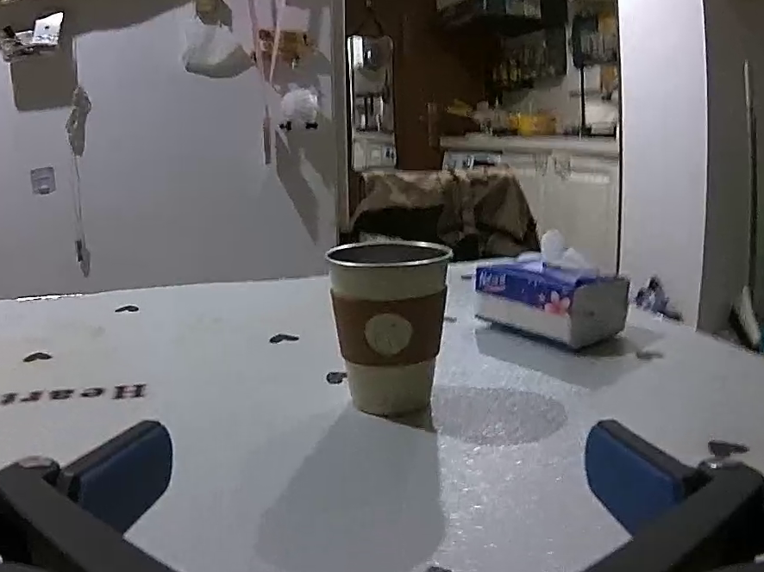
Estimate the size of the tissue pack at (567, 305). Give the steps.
Real size ≈ 14.5 cm
Edges: (475, 283), (625, 319)
Size in pixels = √((625 − 475)² + (319 − 283)²) = 154 px
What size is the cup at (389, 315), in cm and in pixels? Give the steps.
Real size ≈ 12.1 cm
Edges: (389, 241), (389, 415)
Size in pixels = 415 − 241 = 174 px
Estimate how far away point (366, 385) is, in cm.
42.2
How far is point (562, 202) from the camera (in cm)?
248.3
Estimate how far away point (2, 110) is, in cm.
122.0
